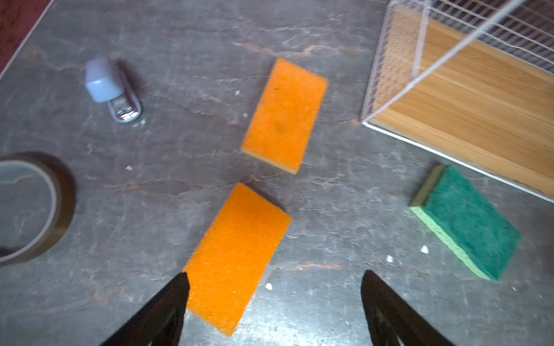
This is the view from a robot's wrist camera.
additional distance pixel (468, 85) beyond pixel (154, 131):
0.057 metres
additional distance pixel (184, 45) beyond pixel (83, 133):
0.035 metres
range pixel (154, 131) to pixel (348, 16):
0.306 metres
